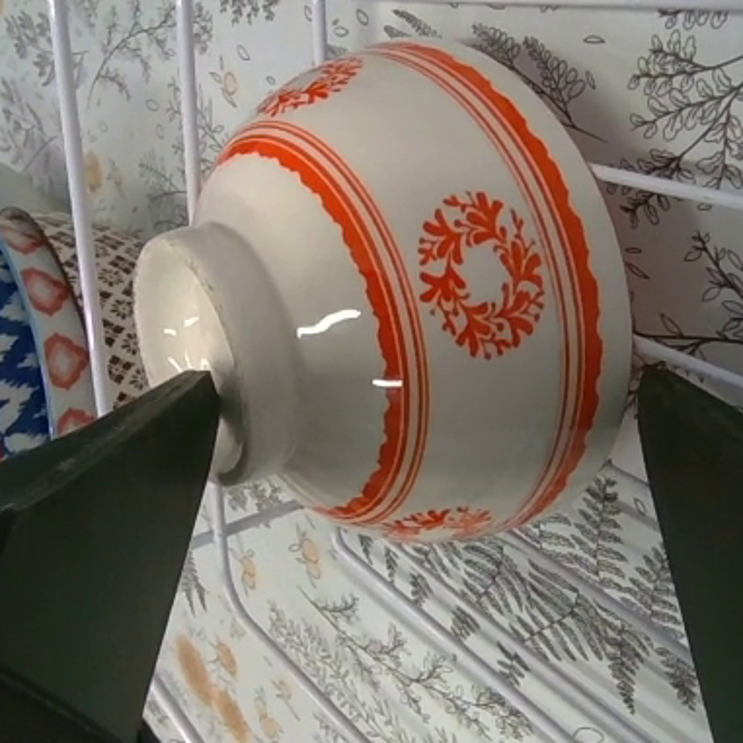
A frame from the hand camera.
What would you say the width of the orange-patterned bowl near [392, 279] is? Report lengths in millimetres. My estimate is 82 mm.
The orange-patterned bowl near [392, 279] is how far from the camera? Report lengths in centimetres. Looks like 12.7 cm.
